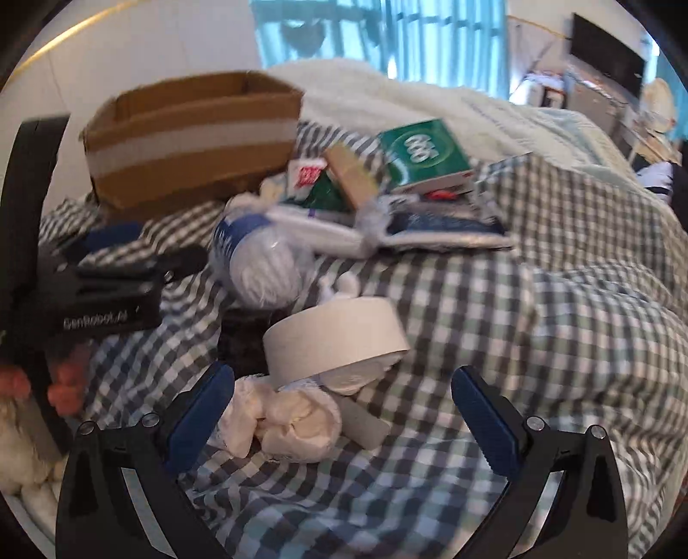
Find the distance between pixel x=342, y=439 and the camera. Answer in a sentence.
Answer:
I'd say 15.4 cm.
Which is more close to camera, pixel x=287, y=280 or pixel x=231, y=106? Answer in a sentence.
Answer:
Pixel x=287, y=280 is closest.
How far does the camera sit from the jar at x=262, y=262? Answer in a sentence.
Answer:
The depth is 17.8 cm.
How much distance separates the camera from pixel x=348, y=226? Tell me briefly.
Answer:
Somewhere near 27.6 cm.
